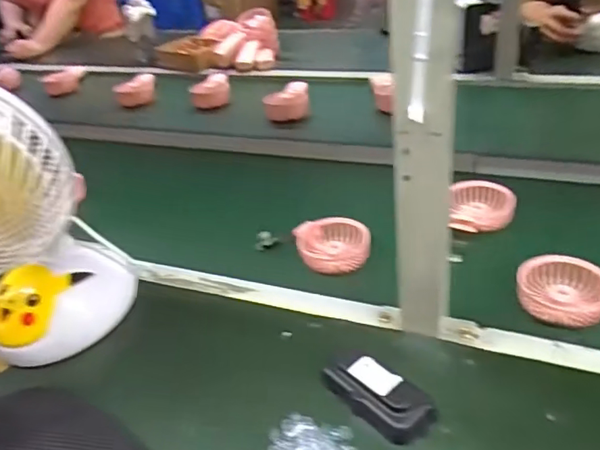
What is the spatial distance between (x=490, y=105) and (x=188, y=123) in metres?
0.68

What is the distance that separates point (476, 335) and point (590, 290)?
0.14 m

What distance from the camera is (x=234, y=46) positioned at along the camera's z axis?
4.559ft

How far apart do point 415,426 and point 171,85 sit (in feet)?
3.61

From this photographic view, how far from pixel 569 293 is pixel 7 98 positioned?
1.918 feet

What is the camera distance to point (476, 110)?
3.859ft

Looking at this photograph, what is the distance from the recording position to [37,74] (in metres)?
1.57

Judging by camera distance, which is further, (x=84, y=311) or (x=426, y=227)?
(x=84, y=311)

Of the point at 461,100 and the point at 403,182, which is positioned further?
the point at 461,100

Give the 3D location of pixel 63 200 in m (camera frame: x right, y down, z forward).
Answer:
(-0.225, -0.023, 0.515)

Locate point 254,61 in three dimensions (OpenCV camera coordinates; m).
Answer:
(-0.114, -0.409, 1.357)

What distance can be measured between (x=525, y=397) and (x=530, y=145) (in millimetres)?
796

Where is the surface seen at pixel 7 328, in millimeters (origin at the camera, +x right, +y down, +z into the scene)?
(-321, 114, 595)

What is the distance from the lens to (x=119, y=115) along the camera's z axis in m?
1.30

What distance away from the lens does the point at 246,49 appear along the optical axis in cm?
137.7

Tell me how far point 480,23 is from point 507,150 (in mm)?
274

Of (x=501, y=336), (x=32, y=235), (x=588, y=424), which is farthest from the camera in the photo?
(x=501, y=336)

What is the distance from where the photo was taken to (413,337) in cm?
54.2

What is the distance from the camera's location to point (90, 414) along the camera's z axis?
1.563ft

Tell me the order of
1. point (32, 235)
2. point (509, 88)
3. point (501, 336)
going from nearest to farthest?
point (32, 235) → point (501, 336) → point (509, 88)

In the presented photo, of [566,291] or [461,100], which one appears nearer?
[566,291]

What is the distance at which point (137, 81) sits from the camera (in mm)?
1343

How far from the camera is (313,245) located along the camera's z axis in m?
0.70
